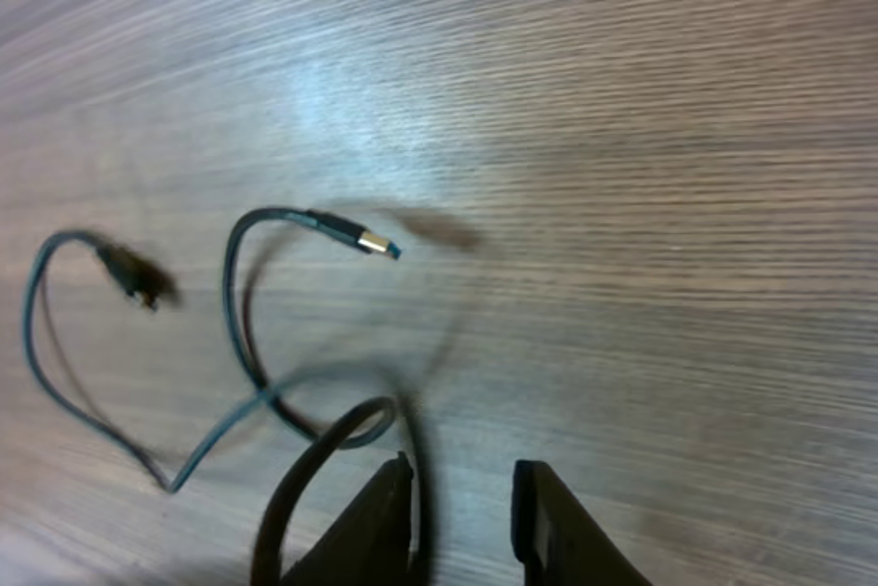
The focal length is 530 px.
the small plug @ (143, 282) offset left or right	left 0.19 m
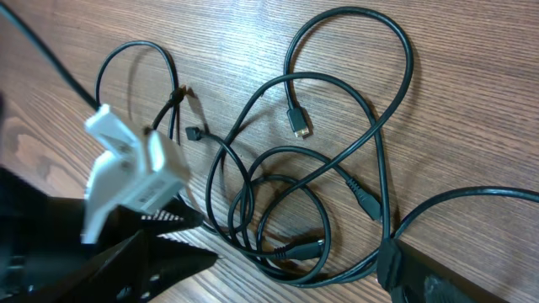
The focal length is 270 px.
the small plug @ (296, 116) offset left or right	right 0.03 m
